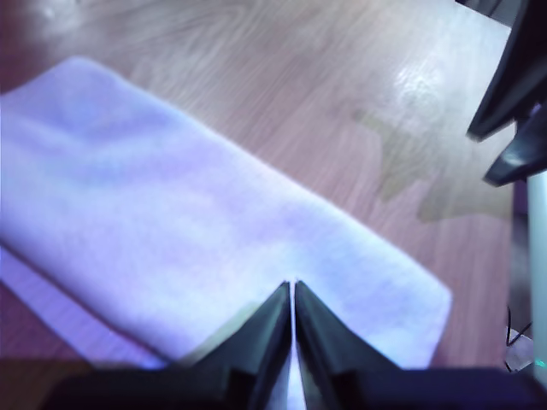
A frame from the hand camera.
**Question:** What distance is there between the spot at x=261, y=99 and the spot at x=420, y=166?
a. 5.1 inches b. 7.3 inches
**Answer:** a

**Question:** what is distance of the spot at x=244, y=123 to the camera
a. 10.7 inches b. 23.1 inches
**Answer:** a

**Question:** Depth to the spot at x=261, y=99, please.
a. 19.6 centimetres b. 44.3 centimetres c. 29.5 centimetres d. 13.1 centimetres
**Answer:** c

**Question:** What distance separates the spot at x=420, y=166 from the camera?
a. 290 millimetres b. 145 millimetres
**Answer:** a

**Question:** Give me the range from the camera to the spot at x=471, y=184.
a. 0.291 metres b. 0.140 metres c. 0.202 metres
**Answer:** a

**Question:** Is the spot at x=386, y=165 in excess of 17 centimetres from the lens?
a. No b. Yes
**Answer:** b

